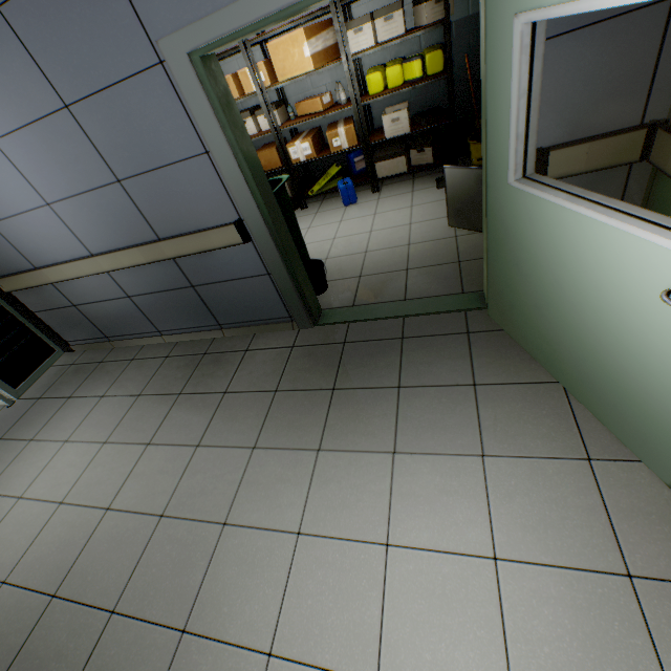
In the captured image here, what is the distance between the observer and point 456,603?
147cm

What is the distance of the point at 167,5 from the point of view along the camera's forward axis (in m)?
1.75

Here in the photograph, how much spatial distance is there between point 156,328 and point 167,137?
6.90 ft

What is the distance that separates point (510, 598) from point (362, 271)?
2927 millimetres

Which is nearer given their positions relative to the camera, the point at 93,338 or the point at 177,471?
the point at 177,471

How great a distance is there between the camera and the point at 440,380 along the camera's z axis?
2.34 m

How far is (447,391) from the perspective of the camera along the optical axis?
2256mm

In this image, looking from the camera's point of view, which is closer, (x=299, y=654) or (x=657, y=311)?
(x=657, y=311)

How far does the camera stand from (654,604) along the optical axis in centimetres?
130

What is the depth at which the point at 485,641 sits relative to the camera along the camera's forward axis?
1.36 metres

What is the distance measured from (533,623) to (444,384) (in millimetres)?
1262

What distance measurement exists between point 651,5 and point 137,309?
13.7 ft

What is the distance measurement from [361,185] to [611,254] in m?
4.36

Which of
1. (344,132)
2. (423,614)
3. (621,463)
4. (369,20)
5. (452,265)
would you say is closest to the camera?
(423,614)

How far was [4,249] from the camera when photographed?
3.26 metres

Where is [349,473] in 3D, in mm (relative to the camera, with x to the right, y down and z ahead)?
(86, 840, 2045)

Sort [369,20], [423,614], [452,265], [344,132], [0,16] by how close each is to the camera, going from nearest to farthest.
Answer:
1. [423,614]
2. [0,16]
3. [452,265]
4. [369,20]
5. [344,132]

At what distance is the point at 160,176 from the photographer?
7.97 ft

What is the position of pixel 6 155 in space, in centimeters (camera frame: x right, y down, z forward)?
(-249, -136, 254)

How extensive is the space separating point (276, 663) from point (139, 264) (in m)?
2.97

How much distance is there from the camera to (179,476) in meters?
2.40

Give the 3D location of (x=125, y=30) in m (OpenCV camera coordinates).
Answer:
(-1.17, -1.69, 1.86)

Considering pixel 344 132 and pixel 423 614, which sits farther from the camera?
pixel 344 132
